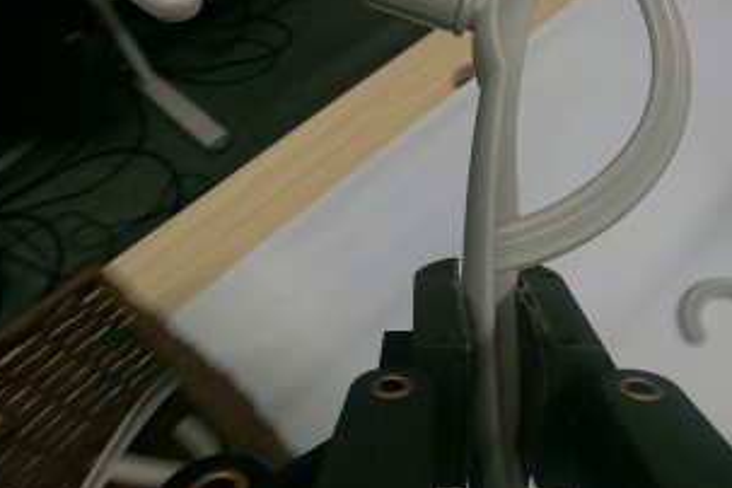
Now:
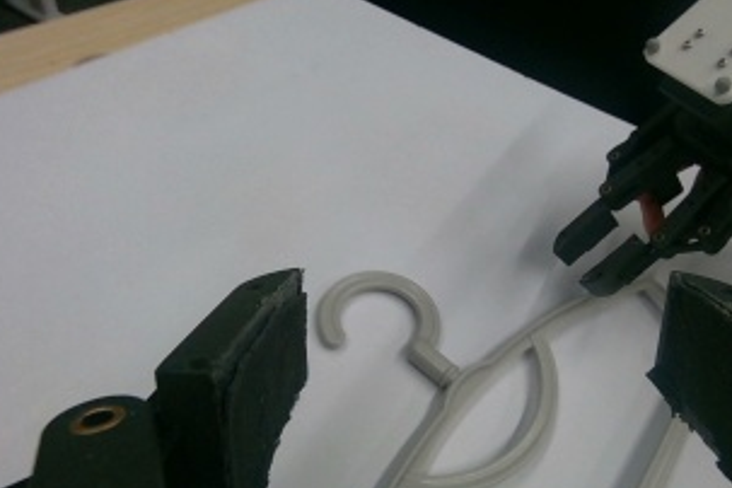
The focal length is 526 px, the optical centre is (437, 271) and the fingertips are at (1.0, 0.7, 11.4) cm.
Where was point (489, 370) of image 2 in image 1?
out of view
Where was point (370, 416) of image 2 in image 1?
[729, 402]
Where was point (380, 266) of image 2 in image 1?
[731, 273]
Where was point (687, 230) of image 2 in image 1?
out of view
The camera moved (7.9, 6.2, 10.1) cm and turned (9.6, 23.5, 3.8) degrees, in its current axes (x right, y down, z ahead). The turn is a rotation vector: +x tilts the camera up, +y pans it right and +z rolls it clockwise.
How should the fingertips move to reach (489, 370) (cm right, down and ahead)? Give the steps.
In image 1: out of view, so can't triangulate
Depth: about 27.4 cm
Right of the camera = (x - centre x) * depth / focal length = (489 - 437) * 27.4 / 526 = 2.7 cm
Down from the camera = (y - centre y) * depth / focal length = (370 - 271) * 27.4 / 526 = 5.2 cm
From the fingertips = (right, down, depth) - fingertips = (2.7, 5.2, 27.4) - (1.0, 0.7, 11.4) = (1.7, 4.5, 16.0) cm
Would closing now pinch that exact spot? no
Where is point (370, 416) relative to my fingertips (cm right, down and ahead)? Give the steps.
In image 1: (729, 402)
Lens distortion: small
Corrected for the turn = (729, 402) rotated by (-9.6, -23.5, -3.8) degrees = (505, 466)
Shift in x = 505 - 370 = 135 px
Pixels from centre = 505 - 437 = 68 px
Depth = (focal length * move right - pixels from centre * move ahead) / shift = (526 * 7.9 - 68 * 10.1) / 135 = (4155.4 - 686.8) / 135 = 3468.6 / 135 = 25.7 cm
Right of the camera = (x - centre x) * depth / focal length = (370 - 437) * 25.7 / 526 = -3.3 cm
Down from the camera = (y - centre y) * depth / focal length = (416 - 271) * 25.7 / 526 = 7.1 cm
From the fingertips = (right, down, depth) - fingertips = (-3.3, 7.1, 25.7) - (1.0, 0.7, 11.4) = (-4.3, 6.4, 14.3) cm
Would closing now pinch that exact spot? no
